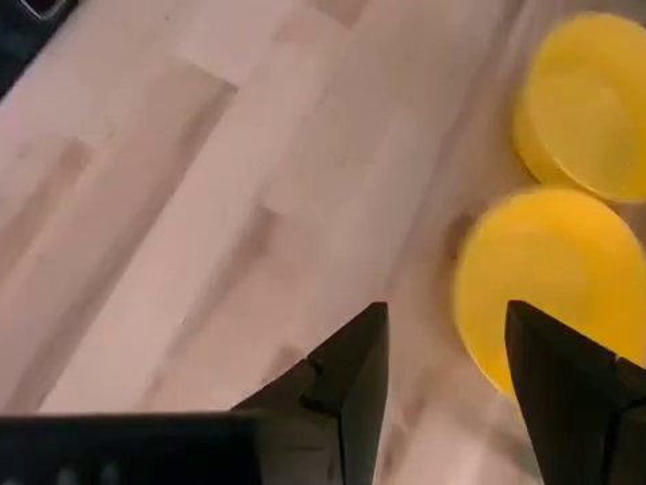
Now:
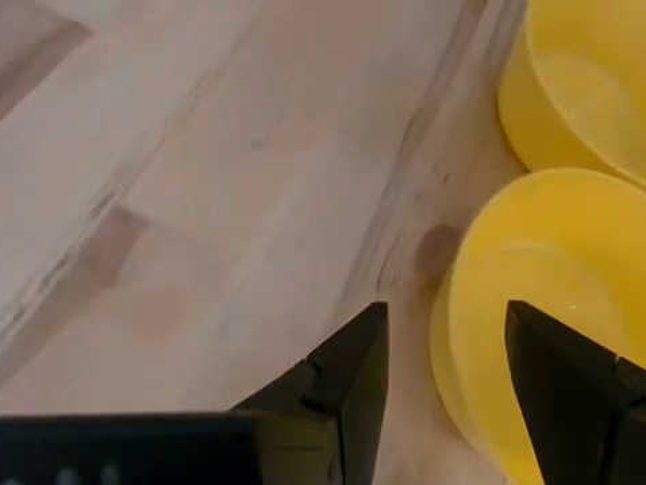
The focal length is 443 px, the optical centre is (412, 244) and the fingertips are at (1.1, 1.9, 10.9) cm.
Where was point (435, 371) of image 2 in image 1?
[453, 310]
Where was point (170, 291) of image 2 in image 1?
[293, 261]
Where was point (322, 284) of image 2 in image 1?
[382, 256]
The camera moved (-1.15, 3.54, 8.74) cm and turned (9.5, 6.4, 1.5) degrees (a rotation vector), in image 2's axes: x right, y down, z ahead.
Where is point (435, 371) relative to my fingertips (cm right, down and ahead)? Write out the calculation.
Match in image 1: (453, 310)
Lens distortion: small
With the camera's turn undone = (453, 310) rotated by (-9.5, -6.4, -1.5) degrees = (407, 387)
Shift in x = 407 - 435 = -28 px
Pixels from centre = 407 - 412 = -5 px
Depth = (focal length * move right - pixels from centre * move ahead) / shift = (443 * (-1.15) - (-5) * 8.74) / (-28) = (-509.45 - (-43.7)) / (-28) = -465.75 / (-28) = 16.6 cm
Right of the camera = (x - centre x) * depth / focal length = (435 - 412) * 16.6 / 443 = 0.9 cm
Down from the camera = (y - centre y) * depth / focal length = (371 - 244) * 16.6 / 443 = 4.8 cm
From the fingertips = (right, down, depth) - fingertips = (0.9, 4.8, 16.6) - (1.1, 1.9, 10.9) = (-0.2, 2.9, 5.7) cm
If I closed now, would that point be between the fingertips? no
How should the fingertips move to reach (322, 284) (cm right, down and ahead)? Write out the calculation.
Match in image 1: (382, 256)
Lens distortion: small
With the camera's turn undone = (382, 256) rotated by (-9.5, -6.4, -1.5) degrees = (332, 333)
Shift in y = 333 - 284 = 49 px
Pixels from centre = 333 - 244 = 89 px
Depth = (focal length * move down - pixels from centre * move ahead) / shift = (443 * 3.54 - 89 * 8.74) / 49 = (1568.22 - 777.86) / 49 = 790.36 / 49 = 16.1 cm
Right of the camera = (x - centre x) * depth / focal length = (322 - 412) * 16.1 / 443 = -3.3 cm
Down from the camera = (y - centre y) * depth / focal length = (284 - 244) * 16.1 / 443 = 1.5 cm
From the fingertips = (right, down, depth) - fingertips = (-3.3, 1.5, 16.1) - (1.1, 1.9, 10.9) = (-4.4, -0.4, 5.2) cm
If I closed now, would that point be between the fingertips? no
